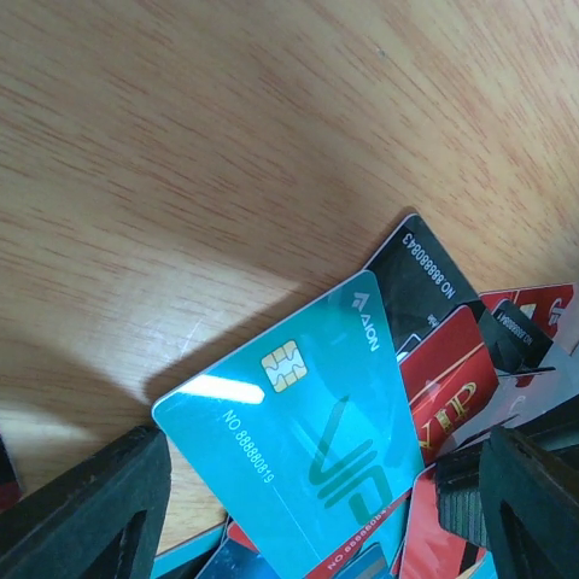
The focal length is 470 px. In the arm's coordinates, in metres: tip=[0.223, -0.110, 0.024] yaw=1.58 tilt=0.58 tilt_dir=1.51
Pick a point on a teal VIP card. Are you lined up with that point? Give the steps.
Teal VIP card: at (296, 431)
Spot straight below the gripper: (283, 403)
Offset right in the picture ≈ 0.003 m
Offset up in the picture ≈ -0.010 m
Picture right, in the arm's axes = (cos(yaw), sin(yaw)) = (cos(1.58), sin(1.58)) = (-0.009, 1.000)
Picture up, in the arm's axes = (-sin(yaw), cos(yaw)) = (-1.000, -0.009)
Move = offset right × picture right + offset up × picture up = 0.003 × (-0.009, 1.000) + (-0.010) × (-1.000, -0.009) = (0.010, 0.003) m
New position = tip + move = (0.223, -0.110) + (0.010, 0.003) = (0.233, -0.107) m
Length of the move = √(0.010² + 0.003²) = 0.010 m
Lined up (within 0.02 m)? 0.010 < 0.02, so yes
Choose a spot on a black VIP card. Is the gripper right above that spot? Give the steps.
Black VIP card: at (422, 284)
Spot straight below the gripper: (283, 403)
Offset right in the picture ≈ 0.039 m
Offset up in the picture ≈ 0.020 m
Picture right, in the arm's axes = (cos(yaw), sin(yaw)) = (cos(1.58), sin(1.58)) = (-0.009, 1.000)
Picture up, in the arm's axes = (-sin(yaw), cos(yaw)) = (-1.000, -0.009)
Move = offset right × picture right + offset up × picture up = 0.039 × (-0.009, 1.000) + 0.020 × (-1.000, -0.009) = (-0.020, 0.039) m
New position = tip + move = (0.223, -0.110) + (-0.020, 0.039) = (0.203, -0.071) m
Length of the move = √((-0.020)² + 0.039²) = 0.044 m
Lined up (within 0.02 m)? 0.044 ≥ 0.02, so no
